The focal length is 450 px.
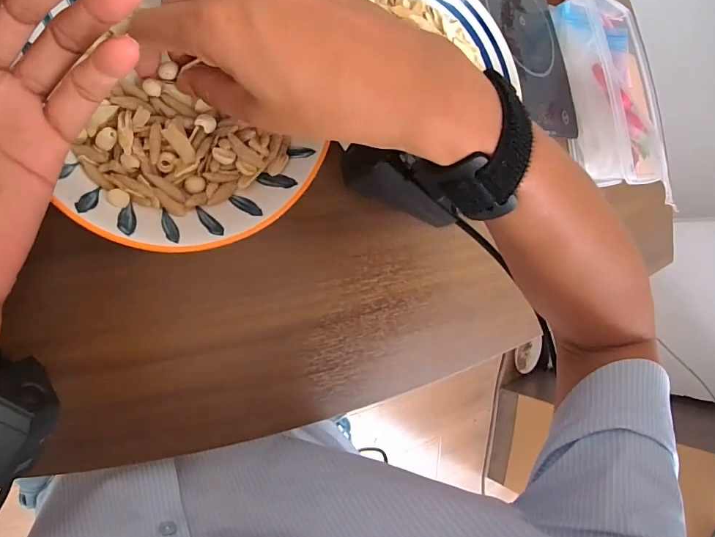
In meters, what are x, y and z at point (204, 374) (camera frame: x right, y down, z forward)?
(-0.091, 0.066, 0.258)

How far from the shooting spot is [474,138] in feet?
0.57

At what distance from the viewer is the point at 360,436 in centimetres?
134.0

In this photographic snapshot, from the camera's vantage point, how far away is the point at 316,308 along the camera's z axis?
0.30 m

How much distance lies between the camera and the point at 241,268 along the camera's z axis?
0.870 feet

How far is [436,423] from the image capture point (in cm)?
153.6

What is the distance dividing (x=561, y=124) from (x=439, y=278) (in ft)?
0.94

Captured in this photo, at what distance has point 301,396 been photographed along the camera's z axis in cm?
29.9

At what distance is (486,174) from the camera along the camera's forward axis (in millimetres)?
182

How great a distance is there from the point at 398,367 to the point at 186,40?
27.6cm

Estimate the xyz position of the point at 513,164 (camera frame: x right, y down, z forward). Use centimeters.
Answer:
(7.0, -4.2, 18.3)

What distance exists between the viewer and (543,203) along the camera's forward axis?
0.645ft

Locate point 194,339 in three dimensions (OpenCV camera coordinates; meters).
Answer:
(-0.096, 0.044, 0.253)

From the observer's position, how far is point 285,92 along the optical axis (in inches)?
6.56
